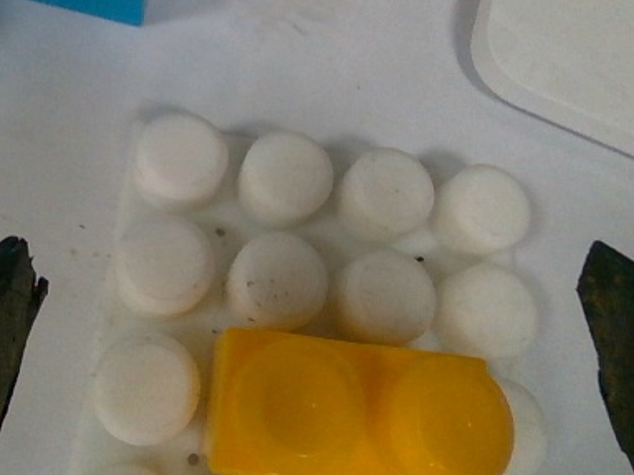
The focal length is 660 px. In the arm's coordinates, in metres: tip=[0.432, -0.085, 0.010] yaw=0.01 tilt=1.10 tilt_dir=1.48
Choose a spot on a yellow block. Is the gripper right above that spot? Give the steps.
Yellow block: at (307, 409)
Going straight down, the gripper lands at: (230, 354)
Gap right in the picture ≈ 0.015 m
Gap up in the picture ≈ -0.012 m
Picture right, in the arm's axes = (cos(yaw), sin(yaw)) = (cos(0.01), sin(0.01)) = (1.000, 0.010)
Picture up, in the arm's axes = (-sin(yaw), cos(yaw)) = (-0.010, 1.000)
Move = gap right × picture right + gap up × picture up = 0.015 × (1.000, 0.010) + (-0.012) × (-0.010, 1.000) = (0.015, -0.012) m
New position = tip + move = (0.432, -0.085) + (0.015, -0.012) = (0.447, -0.097) m
Distance to move = √(0.015² + (-0.012)²) = 0.019 m
Lined up (within 0.02 m)? 0.019 < 0.02, so yes
